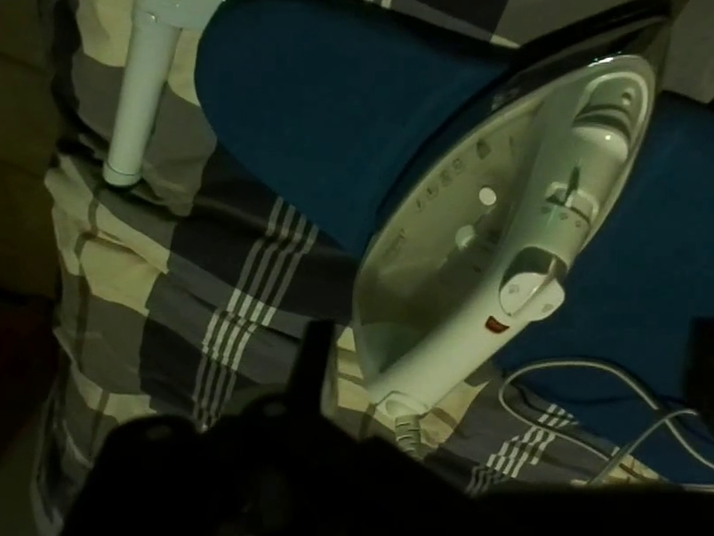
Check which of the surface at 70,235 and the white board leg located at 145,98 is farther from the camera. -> The farther one is the surface at 70,235.
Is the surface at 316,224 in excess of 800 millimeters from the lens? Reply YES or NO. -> NO
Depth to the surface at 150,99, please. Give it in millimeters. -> About 468 millimeters.
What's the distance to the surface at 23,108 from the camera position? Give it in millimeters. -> Maybe 1350 millimeters.
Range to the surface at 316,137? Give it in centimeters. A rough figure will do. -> About 41 centimeters.
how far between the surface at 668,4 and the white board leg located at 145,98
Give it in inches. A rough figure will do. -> About 13 inches.
